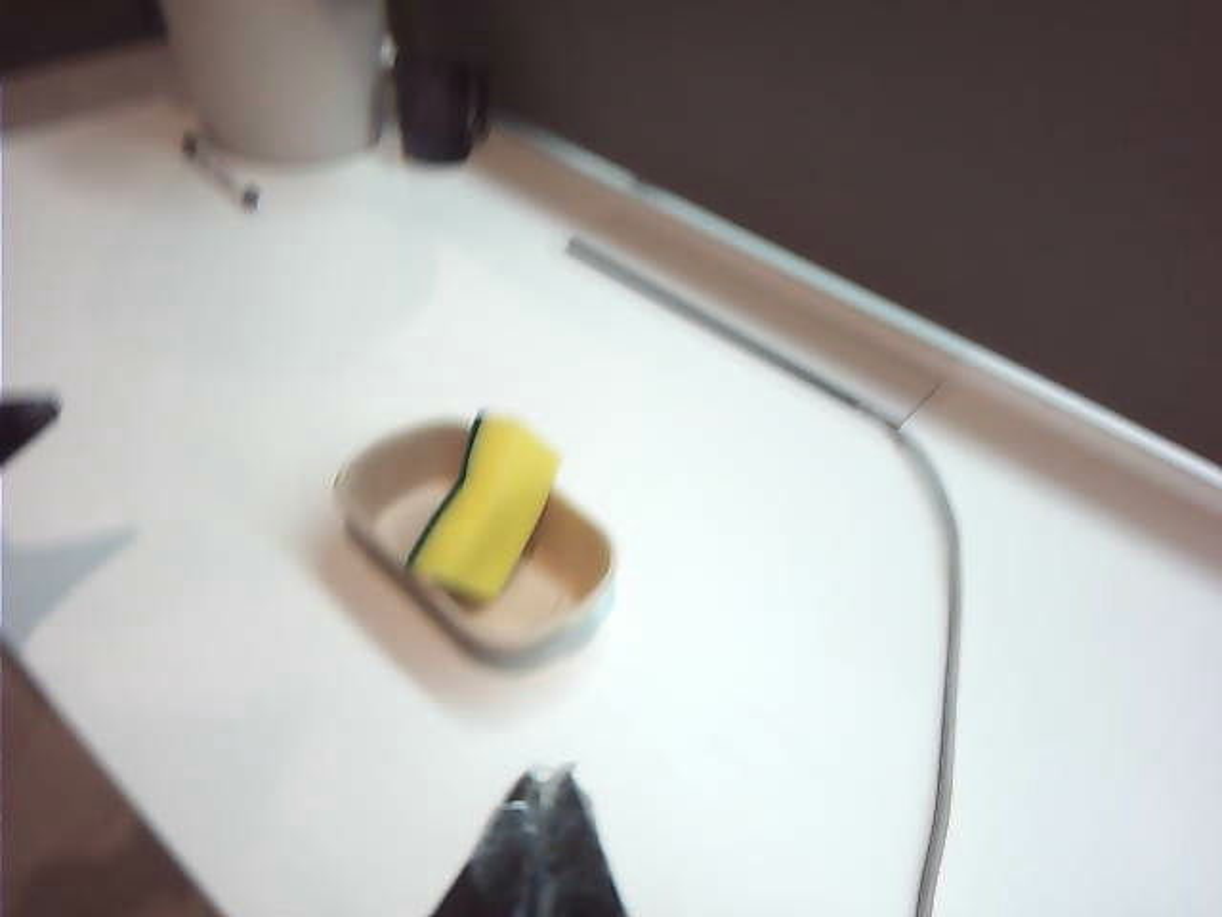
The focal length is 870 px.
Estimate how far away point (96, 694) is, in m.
0.490
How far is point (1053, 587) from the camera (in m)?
0.596
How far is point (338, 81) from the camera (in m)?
0.877
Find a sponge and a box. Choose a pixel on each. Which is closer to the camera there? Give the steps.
Sponge: at (493, 505), depth ≈ 49.9 cm
Box: at (571, 575), depth ≈ 55.8 cm
Compare the depths: 49.9 < 55.8
Closer: sponge
